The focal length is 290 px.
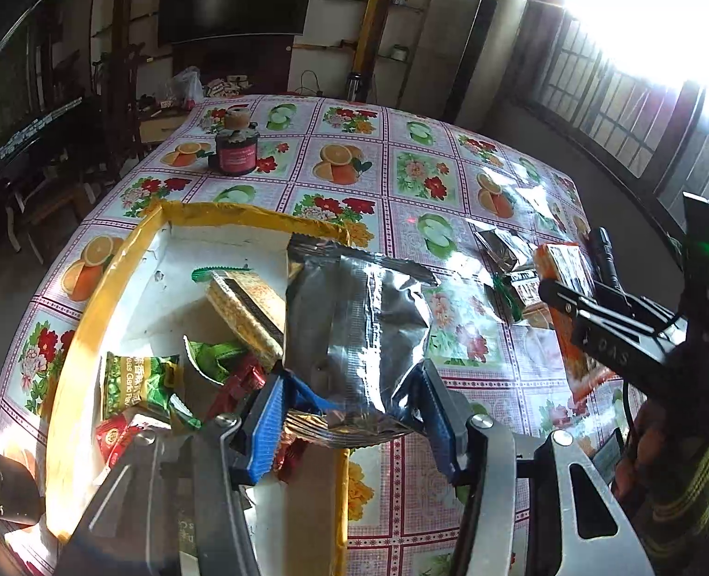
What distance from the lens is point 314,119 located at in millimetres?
425

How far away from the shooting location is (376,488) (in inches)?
5.95

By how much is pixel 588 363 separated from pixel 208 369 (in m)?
0.250

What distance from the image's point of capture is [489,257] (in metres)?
0.322

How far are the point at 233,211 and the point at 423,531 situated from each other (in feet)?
0.964

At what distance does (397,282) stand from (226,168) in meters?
0.319

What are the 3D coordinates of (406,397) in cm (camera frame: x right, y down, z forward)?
(1.9, 3.9, 9.6)

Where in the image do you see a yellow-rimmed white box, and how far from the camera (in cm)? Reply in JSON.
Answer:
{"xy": [123, 258], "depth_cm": 17.3}

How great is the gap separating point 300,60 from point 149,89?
1344mm

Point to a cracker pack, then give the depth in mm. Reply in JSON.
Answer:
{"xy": [249, 309], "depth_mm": 174}

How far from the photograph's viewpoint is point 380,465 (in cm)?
16.2

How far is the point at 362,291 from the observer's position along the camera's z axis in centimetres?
10.7

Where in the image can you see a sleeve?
(672, 490)

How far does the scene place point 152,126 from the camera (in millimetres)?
1476

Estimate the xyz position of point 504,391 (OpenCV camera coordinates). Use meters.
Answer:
(0.131, 0.089, 0.213)

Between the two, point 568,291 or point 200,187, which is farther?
point 200,187

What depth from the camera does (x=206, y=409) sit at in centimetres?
15.4

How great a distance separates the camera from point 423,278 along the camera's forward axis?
0.393ft

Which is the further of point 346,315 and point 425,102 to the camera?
point 425,102

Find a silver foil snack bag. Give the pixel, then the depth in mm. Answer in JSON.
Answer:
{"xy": [356, 332], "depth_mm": 100}
